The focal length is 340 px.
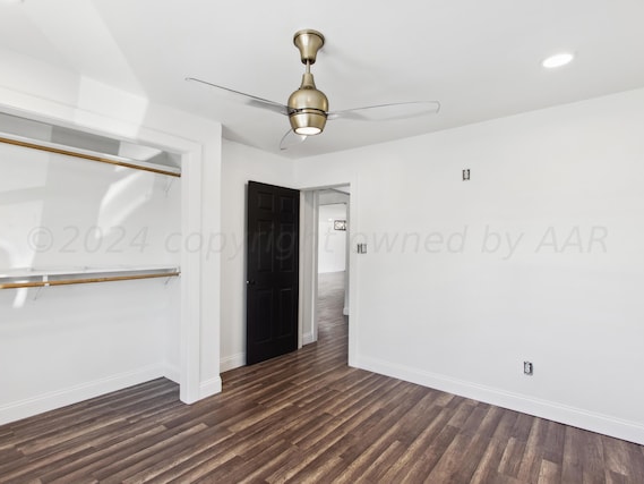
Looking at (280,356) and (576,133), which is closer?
(576,133)

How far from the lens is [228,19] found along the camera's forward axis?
1.85 metres

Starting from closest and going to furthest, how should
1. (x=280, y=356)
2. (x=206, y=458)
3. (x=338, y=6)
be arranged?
1. (x=338, y=6)
2. (x=206, y=458)
3. (x=280, y=356)

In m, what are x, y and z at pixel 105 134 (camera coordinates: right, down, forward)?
(-1.70, -0.85, 2.69)

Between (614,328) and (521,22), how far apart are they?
2.39m

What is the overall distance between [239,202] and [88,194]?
1.51m

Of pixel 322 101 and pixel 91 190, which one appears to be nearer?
pixel 322 101

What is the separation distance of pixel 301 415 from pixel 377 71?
2783 millimetres

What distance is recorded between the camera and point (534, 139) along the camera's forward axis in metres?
3.09

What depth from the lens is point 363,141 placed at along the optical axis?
3939 millimetres

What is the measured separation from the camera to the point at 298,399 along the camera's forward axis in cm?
326

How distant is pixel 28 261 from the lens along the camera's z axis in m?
2.86

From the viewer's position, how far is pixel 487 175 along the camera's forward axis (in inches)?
132

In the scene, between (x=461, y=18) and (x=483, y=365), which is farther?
(x=483, y=365)

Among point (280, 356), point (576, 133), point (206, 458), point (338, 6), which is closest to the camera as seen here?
point (338, 6)

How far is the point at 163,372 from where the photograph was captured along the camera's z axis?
12.3ft

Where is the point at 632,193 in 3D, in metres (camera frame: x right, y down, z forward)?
(2.40, -0.38, 2.70)

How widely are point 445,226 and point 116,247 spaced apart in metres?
3.35

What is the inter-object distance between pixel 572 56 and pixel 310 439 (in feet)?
10.4

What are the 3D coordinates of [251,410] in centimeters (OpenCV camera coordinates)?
(-62, 149, 302)

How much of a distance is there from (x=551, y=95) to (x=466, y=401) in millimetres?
2779

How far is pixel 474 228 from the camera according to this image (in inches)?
134

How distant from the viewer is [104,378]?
331cm
